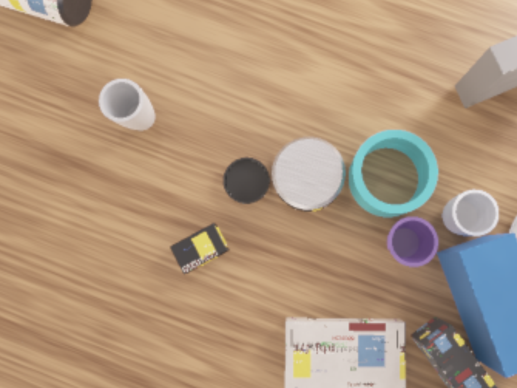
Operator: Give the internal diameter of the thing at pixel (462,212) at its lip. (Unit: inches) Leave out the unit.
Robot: 2
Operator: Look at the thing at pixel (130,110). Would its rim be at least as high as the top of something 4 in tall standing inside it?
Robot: no
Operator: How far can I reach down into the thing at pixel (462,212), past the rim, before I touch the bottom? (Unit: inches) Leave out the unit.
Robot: 2
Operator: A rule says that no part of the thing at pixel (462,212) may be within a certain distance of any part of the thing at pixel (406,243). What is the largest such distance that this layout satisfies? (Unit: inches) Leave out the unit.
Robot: 1
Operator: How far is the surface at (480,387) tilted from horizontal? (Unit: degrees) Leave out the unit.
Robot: 0
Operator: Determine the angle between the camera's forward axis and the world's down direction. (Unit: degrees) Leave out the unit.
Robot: 10
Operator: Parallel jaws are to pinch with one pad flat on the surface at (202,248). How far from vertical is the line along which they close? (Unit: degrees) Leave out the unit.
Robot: 0
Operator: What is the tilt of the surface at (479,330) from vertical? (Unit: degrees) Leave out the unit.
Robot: 0
